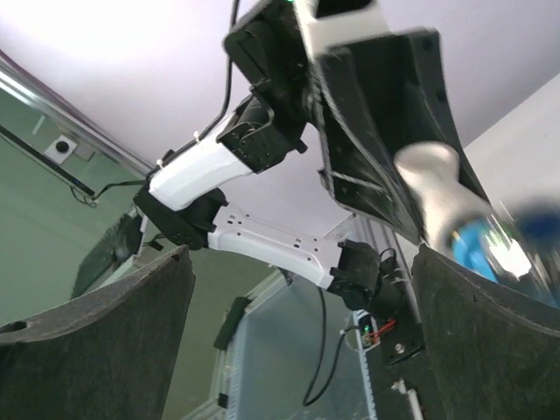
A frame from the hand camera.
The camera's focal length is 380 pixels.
What's the distance from my viewpoint to the surface at (126,312) in meters?
=> 0.094 meters
What's the camera depth reading for the surface at (495,328) in meters?
=> 0.081 meters
depth check: the surface at (108,64) vs the surface at (546,362), which is farther
=> the surface at (108,64)
What distance is the surface at (473,391) from the camera at in meters?
=> 0.092 meters
Is the surface at (415,304) farther from the camera than the surface at (500,118), or is it the other way around?
=> the surface at (500,118)
Please determine how far apart the surface at (415,304) and the surface at (500,118) are. Use meters.
=> 0.444 meters
What distance separates the surface at (495,328) from the surface at (473,391) in meters?
=> 0.022 meters
